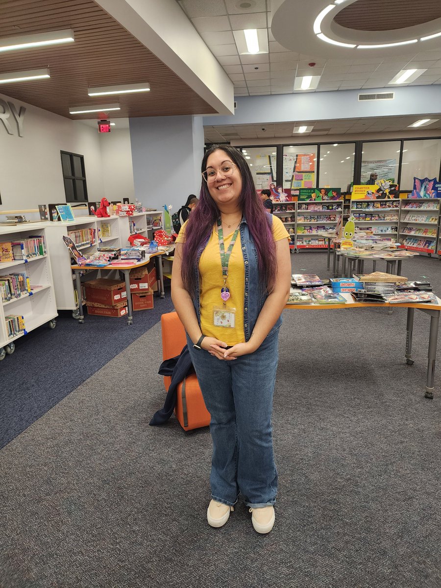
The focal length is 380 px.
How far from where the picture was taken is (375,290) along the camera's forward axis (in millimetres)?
2955

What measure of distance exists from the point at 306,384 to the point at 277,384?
24 centimetres

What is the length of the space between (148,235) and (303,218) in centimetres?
539

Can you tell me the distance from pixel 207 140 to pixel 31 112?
24.0ft

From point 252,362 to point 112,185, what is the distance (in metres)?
12.0

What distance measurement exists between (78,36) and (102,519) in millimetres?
4907

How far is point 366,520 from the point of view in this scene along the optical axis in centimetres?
182

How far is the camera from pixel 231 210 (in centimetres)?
157

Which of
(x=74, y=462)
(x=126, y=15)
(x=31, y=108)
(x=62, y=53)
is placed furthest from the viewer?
(x=31, y=108)

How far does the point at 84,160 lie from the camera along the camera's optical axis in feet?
35.7

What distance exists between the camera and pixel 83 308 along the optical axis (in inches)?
222

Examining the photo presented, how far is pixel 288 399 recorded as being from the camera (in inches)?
116

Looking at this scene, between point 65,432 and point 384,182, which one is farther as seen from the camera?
point 384,182

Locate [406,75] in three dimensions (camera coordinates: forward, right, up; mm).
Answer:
(8414, 4083, 4791)

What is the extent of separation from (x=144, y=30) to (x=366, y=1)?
2515mm

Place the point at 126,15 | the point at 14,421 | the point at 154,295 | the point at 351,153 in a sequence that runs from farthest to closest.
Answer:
the point at 351,153 → the point at 154,295 → the point at 126,15 → the point at 14,421

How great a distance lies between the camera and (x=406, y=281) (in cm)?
312

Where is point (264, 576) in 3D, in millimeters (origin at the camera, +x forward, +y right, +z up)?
(1558, 178, -1147)

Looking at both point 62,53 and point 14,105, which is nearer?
point 62,53

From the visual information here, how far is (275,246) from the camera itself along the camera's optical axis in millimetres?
1504

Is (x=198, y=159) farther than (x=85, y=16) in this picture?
Yes

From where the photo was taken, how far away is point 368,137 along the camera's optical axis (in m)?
13.9

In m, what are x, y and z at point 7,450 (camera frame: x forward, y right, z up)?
(2.45, -1.36, -1.00)
